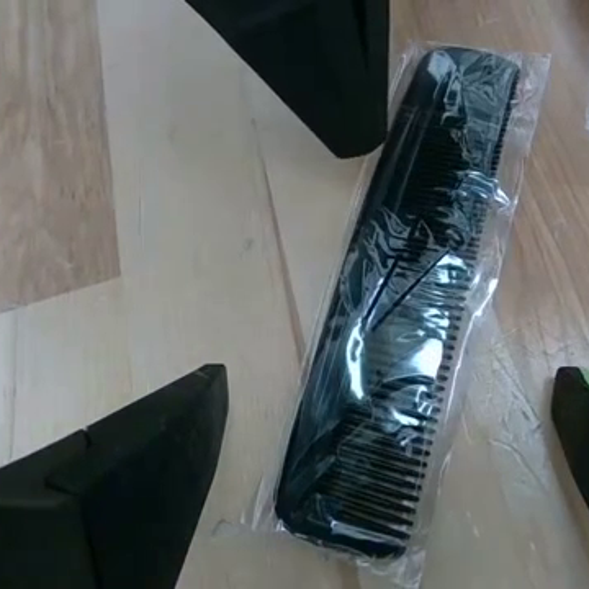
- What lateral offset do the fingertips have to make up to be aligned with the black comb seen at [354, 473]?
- Maybe 0.008 m left.
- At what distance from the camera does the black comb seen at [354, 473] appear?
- Roughly 0.111 m from the viewpoint.
